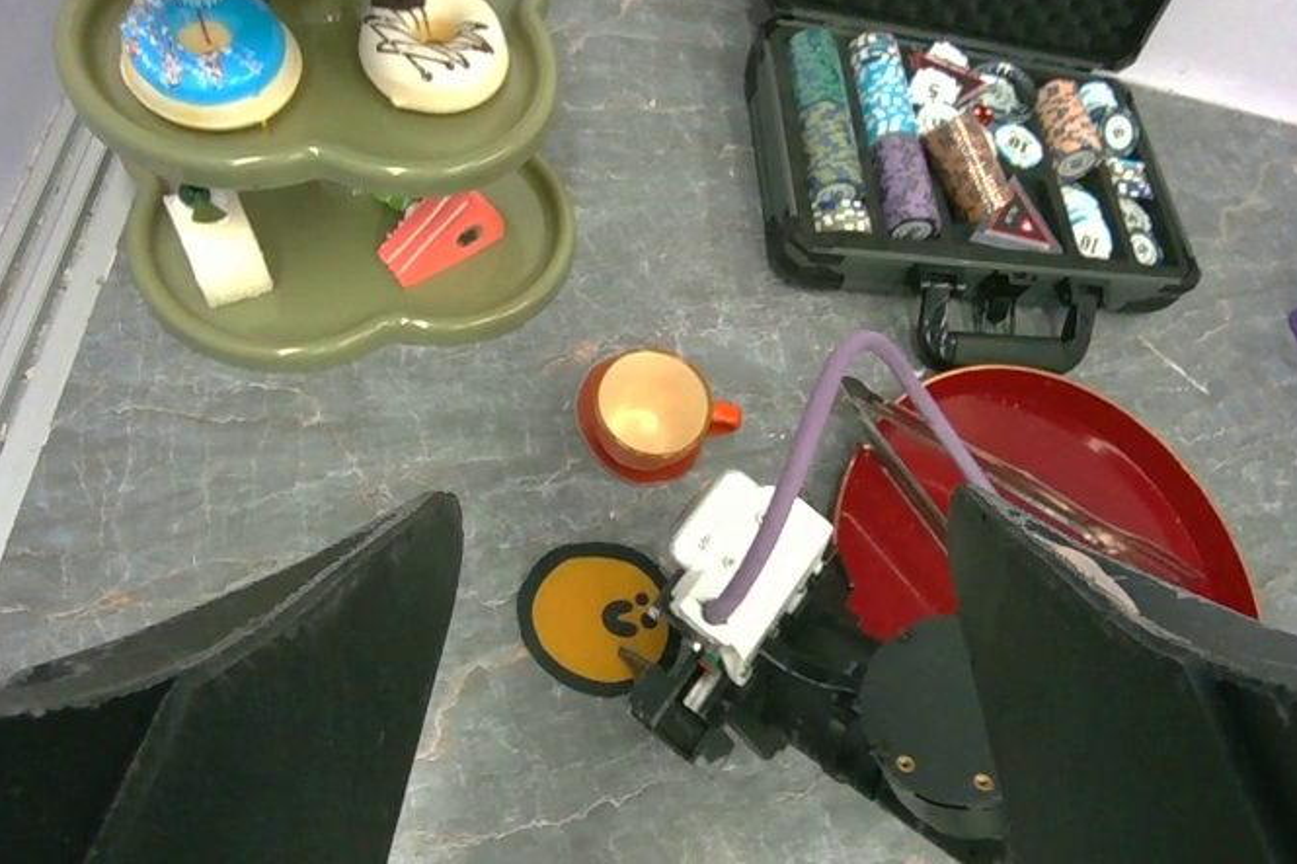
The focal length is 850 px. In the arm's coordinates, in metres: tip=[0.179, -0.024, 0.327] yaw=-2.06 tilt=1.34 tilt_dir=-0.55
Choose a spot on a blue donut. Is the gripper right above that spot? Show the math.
Blue donut: pixel (207, 78)
Where the gripper would land: (541, 704)
Offset right in the image ≈ -0.171 m
Offset up in the image ≈ 0.228 m
Image right, in the arm's axes = (cos(yaw), sin(yaw)) = (cos(-2.06), sin(-2.06)) = (-0.470, -0.883)
Image up, in the arm's axes = (-sin(yaw), cos(yaw)) = (0.883, -0.470)
Move = offset right × image right + offset up × image up = -0.171 × (-0.470, -0.883) + 0.228 × (0.883, -0.470) = (0.282, 0.044) m
New position = tip + move = (0.179, -0.024) + (0.282, 0.044) = (0.461, 0.020) m
Distance to move = √(0.282² + 0.044²) = 0.285 m
Lined up (within 0.02 m)? 0.285 ≥ 0.02, so no
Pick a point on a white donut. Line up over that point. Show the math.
White donut: pixel (432, 30)
Where the gripper would land: (541, 704)
Offset right in the image ≈ -0.088 m
Offset up in the image ≈ 0.286 m
Image right, in the arm's axes = (cos(yaw), sin(yaw)) = (cos(-2.06), sin(-2.06)) = (-0.470, -0.883)
Image up, in the arm's axes = (-sin(yaw), cos(yaw)) = (0.883, -0.470)
Move = offset right × image right + offset up × image up = -0.088 × (-0.470, -0.883) + 0.286 × (0.883, -0.470) = (0.294, -0.057) m
New position = tip + move = (0.179, -0.024) + (0.294, -0.057) = (0.473, -0.081) m
Distance to move = √(0.294² + (-0.057)²) = 0.299 m
Lined up before the move (within 0.02 m)? 0.299 ≥ 0.02, so no
